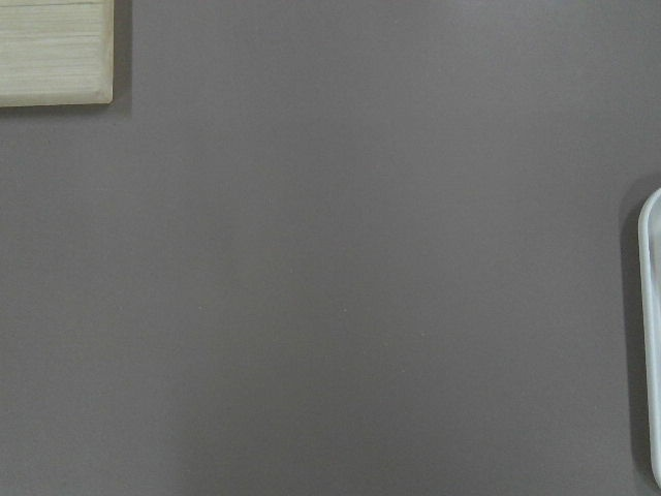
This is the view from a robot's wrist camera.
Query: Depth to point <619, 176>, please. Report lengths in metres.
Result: 0.33 meters
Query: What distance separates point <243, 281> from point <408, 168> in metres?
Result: 0.14 meters
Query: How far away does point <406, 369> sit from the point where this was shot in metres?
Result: 0.32 meters
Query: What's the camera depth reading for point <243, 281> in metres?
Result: 0.33 meters
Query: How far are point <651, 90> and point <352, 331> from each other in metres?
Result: 0.27 meters
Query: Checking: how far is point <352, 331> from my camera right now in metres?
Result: 0.32 meters
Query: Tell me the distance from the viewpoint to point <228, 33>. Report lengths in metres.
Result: 0.34 meters
